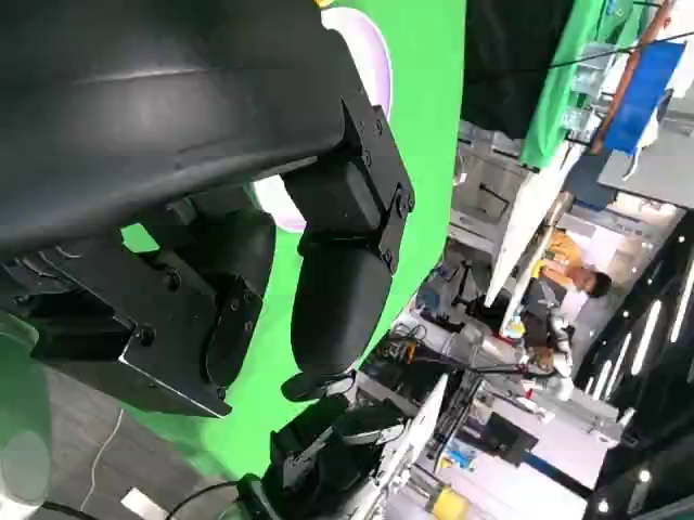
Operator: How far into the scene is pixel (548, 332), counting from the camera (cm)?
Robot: 244.8 cm
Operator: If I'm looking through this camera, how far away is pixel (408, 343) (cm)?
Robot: 287.3 cm
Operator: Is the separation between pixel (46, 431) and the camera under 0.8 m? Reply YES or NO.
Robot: YES
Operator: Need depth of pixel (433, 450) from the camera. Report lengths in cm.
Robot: 273.0 cm
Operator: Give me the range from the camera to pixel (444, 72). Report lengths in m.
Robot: 0.573 m
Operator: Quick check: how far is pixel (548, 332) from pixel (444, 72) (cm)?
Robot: 222.6 cm
